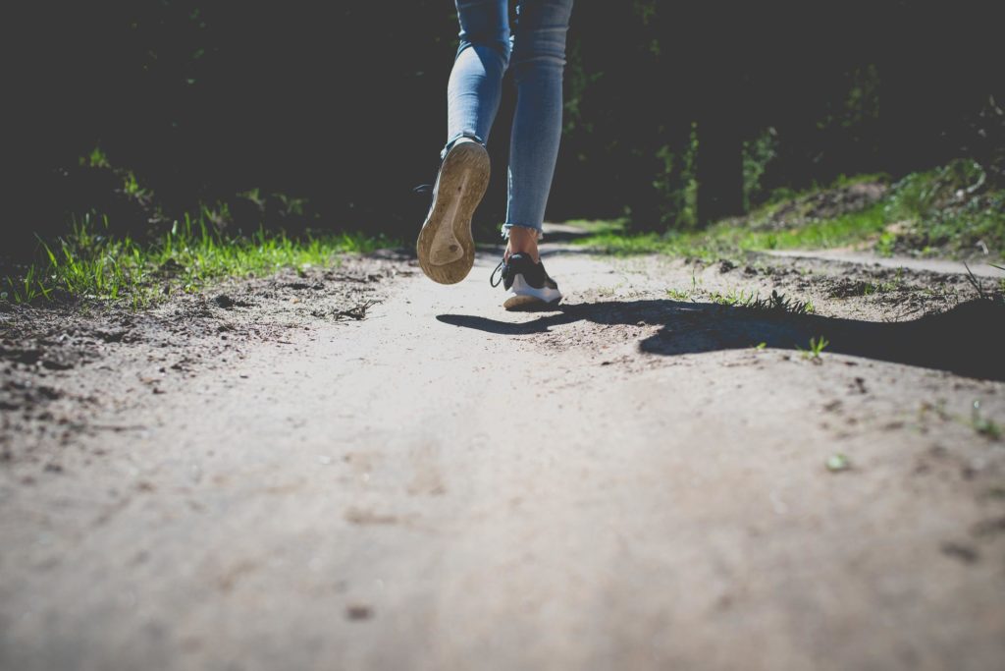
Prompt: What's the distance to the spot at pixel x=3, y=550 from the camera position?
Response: 74.8 centimetres.

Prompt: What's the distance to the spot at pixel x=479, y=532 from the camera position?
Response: 78.7 centimetres.

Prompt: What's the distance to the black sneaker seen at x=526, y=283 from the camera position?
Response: 155.4 centimetres.

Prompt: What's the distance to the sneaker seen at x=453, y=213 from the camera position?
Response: 145.8 centimetres.

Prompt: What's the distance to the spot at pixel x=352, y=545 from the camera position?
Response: 77.0 centimetres.

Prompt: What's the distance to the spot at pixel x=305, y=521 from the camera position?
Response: 79.5 centimetres.

